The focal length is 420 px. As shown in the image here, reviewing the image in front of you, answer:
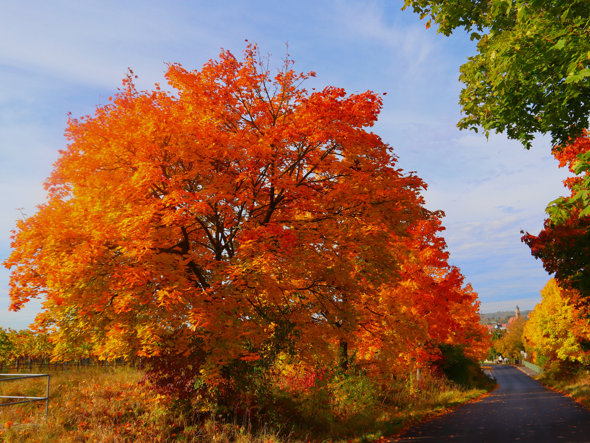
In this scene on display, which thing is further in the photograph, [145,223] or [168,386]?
[168,386]

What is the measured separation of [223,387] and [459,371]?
2775 centimetres

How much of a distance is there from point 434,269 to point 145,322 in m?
18.8

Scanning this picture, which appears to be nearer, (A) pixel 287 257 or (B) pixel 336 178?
(A) pixel 287 257

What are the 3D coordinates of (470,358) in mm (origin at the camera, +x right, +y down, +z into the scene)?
(16825, 13087, 40062)

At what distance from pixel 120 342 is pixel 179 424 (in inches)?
153

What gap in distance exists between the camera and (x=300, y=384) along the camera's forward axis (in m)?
16.7

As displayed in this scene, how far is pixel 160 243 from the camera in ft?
37.8

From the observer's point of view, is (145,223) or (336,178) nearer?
(145,223)

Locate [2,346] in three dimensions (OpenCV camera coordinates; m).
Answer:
(-20.97, 8.93, 30.18)

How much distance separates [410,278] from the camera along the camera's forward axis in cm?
2318

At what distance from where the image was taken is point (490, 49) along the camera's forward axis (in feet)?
27.3

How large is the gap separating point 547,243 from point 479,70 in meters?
8.57

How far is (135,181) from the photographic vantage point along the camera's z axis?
11134mm

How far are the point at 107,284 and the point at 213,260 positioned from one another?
120 inches

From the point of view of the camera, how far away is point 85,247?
10.8m

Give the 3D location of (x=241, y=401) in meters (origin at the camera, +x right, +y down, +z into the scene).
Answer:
(-1.65, 5.53, 12.88)

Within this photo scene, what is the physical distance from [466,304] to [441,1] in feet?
91.8

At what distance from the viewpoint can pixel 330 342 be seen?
16736 millimetres

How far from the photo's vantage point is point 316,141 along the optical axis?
1316 centimetres

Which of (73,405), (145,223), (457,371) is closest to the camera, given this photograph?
(145,223)

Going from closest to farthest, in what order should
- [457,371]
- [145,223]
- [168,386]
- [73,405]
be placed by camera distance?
[145,223], [168,386], [73,405], [457,371]

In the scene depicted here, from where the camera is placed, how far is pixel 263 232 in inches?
457
